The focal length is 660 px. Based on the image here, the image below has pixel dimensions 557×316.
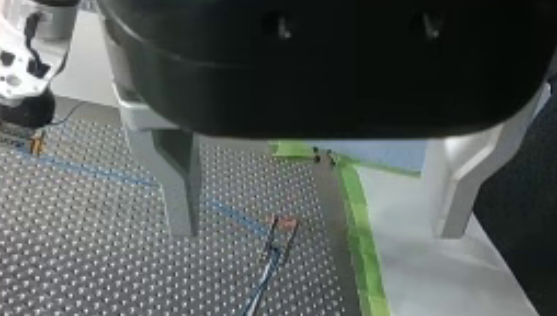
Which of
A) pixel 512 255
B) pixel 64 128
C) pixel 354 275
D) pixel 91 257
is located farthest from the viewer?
pixel 512 255

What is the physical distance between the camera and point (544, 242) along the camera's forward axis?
107.9 centimetres

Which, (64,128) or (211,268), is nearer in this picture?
(211,268)

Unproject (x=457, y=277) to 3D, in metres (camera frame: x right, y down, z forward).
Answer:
(0.270, 0.181, 1.006)

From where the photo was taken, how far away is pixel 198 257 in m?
0.86

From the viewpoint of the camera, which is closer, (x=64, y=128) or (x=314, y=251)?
(x=314, y=251)

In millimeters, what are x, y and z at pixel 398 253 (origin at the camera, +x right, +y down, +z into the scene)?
(181, 144, 1005)

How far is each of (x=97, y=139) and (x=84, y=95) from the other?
13.0 cm

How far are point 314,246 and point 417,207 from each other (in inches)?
10.50

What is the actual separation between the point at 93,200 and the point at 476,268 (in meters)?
0.59

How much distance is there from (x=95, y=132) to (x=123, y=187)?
14.3 cm

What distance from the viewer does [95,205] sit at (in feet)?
2.93

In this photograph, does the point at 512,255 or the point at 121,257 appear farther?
the point at 512,255

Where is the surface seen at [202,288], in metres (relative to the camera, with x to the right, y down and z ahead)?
(-0.094, 0.162, 0.817)

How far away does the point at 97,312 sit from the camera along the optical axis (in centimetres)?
73.8

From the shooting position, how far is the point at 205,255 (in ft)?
2.86

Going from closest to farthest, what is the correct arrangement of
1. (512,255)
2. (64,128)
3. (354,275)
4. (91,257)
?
1. (91,257)
2. (354,275)
3. (64,128)
4. (512,255)

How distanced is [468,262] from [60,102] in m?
0.70

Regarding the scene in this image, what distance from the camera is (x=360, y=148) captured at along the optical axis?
1245mm

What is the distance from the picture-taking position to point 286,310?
2.710ft

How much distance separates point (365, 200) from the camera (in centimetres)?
109.9

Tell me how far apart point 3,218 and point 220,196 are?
0.31 m

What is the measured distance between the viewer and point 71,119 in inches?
41.45
